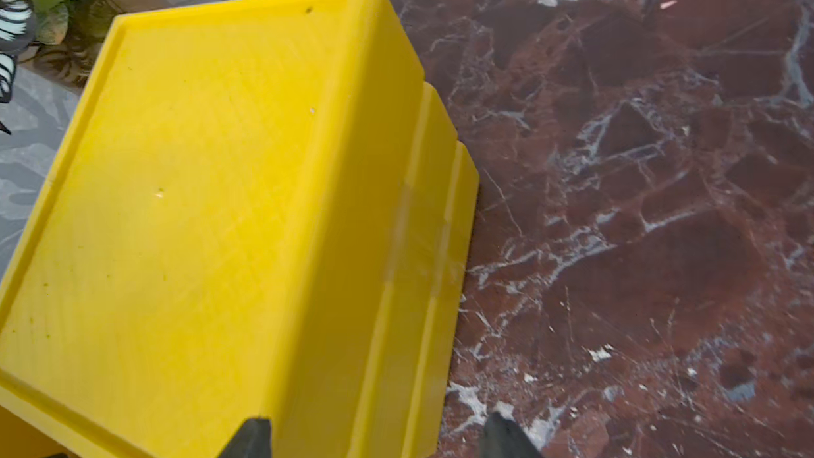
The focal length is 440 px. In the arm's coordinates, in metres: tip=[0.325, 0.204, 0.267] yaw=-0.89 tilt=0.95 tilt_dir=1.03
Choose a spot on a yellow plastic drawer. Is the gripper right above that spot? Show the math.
Yellow plastic drawer: pixel (233, 277)
Spot straight below the gripper: (537, 407)
Gap right in the picture ≈ -0.080 m
Gap up in the picture ≈ 0.046 m
Picture right, in the arm's axes = (cos(yaw), sin(yaw)) = (cos(-0.89), sin(-0.89)) = (0.629, -0.777)
Picture up, in the arm's axes = (-sin(yaw), cos(yaw)) = (0.777, 0.629)
Move = gap right · picture right + gap up · picture up = -0.080 · (0.629, -0.777) + 0.046 · (0.777, 0.629) = (-0.015, 0.091) m
Goal = tip + move = (0.325, 0.204) + (-0.015, 0.091) = (0.310, 0.295) m
Distance to move = √((-0.015)² + 0.091²) = 0.092 m
Lined up (within 0.02 m)? 0.092 ≥ 0.02, so no
